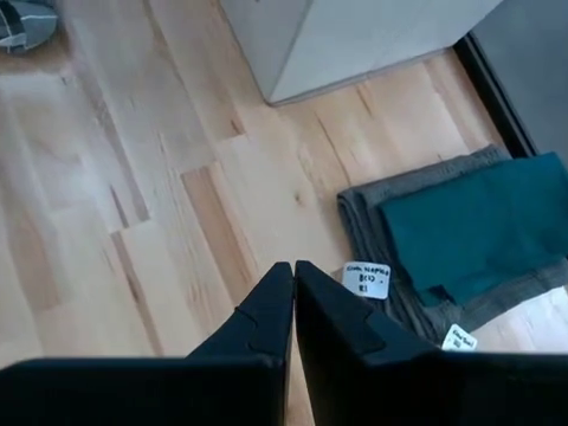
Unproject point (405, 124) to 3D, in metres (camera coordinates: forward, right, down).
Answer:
(0.489, 0.151, -0.111)

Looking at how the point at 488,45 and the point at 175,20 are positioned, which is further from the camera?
the point at 488,45

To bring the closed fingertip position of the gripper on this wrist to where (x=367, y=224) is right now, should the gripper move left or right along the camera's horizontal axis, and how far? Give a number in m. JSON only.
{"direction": "right", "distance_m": 0.086}

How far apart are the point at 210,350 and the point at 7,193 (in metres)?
0.398

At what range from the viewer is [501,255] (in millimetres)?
431

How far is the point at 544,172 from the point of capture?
455 mm

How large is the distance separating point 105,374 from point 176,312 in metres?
0.363

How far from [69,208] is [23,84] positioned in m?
0.145

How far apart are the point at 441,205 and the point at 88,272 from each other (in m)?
0.373

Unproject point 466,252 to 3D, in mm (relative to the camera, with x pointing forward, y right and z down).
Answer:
(420, 194, 42)

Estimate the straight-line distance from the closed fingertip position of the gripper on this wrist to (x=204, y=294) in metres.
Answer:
0.294

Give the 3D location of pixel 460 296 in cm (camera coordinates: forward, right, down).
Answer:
(40.7, 18.2, 8.6)

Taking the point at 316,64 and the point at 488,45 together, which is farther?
the point at 488,45

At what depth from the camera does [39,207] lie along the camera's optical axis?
36.1 cm

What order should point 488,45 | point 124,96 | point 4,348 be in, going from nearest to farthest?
1. point 4,348
2. point 124,96
3. point 488,45

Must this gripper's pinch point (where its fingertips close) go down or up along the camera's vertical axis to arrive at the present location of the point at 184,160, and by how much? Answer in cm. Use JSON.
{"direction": "up", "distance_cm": 7.6}

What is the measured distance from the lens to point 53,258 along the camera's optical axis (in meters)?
0.355

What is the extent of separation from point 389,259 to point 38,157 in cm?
37.8

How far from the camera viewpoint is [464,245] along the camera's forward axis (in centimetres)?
42.0

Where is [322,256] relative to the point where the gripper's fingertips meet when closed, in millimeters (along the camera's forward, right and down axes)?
(315, 38, 29)

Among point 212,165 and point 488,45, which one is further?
point 488,45

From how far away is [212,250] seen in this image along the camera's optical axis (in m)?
0.396

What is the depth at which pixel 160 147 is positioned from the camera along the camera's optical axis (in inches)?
15.96

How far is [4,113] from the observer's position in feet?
1.220

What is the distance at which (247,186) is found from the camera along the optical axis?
42.1 centimetres

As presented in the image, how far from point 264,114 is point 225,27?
120 mm

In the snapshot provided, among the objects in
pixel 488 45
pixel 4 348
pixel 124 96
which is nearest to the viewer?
pixel 4 348
